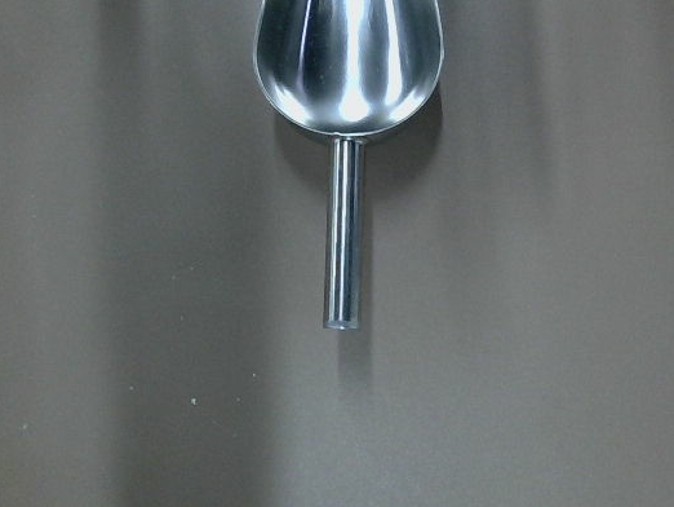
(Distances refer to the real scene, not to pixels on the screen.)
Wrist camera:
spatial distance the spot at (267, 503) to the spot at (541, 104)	27.5 centimeters
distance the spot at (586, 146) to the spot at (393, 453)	20.6 centimeters
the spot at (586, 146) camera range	33.4 centimeters
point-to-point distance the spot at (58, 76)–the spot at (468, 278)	26.3 centimeters
